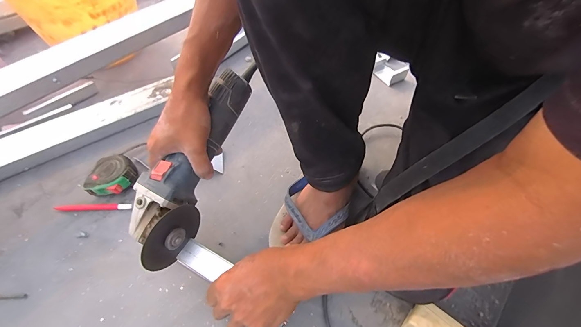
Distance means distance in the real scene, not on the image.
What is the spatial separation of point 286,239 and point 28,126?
60.2cm

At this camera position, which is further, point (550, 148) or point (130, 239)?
point (130, 239)

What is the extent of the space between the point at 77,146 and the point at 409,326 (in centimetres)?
69.3

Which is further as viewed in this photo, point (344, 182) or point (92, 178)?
point (92, 178)

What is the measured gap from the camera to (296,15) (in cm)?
20.2

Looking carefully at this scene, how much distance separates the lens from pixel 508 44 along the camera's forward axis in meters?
0.234

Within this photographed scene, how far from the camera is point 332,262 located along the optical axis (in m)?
0.275

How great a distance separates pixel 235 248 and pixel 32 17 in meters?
0.688

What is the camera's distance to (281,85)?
27.1 cm

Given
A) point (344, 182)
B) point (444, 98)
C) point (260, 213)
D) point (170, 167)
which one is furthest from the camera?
point (260, 213)

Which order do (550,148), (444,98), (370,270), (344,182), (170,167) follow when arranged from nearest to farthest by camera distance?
1. (550,148)
2. (370,270)
3. (444,98)
4. (170,167)
5. (344,182)

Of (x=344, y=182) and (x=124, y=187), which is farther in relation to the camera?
(x=124, y=187)

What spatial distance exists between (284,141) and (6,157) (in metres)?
0.542

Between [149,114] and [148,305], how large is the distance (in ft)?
1.357

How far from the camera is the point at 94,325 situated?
401 mm

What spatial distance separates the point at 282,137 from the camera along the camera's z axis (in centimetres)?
63.0

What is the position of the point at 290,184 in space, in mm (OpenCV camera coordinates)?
(0, 39, 546)

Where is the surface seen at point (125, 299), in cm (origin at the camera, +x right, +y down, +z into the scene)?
(-24.4, 20.1, 42.4)

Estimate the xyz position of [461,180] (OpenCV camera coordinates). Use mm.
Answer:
(123, 13, 206)

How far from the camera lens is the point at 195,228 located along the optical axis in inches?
16.26

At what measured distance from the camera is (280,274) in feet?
1.068

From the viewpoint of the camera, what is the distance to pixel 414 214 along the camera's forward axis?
0.710 ft

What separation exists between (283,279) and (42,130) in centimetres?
61.1
